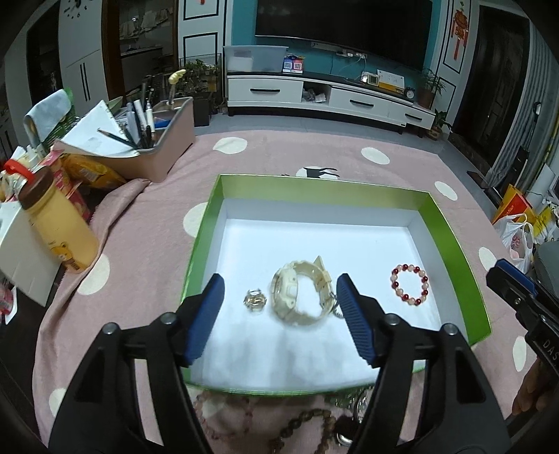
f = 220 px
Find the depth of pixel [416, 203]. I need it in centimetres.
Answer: 25.2 centimetres
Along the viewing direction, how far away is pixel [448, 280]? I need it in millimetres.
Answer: 189 millimetres
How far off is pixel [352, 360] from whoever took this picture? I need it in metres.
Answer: 0.166 metres
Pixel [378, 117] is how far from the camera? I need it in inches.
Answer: 65.3 inches
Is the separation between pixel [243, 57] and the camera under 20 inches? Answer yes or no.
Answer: no
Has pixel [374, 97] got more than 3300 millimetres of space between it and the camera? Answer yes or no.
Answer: no
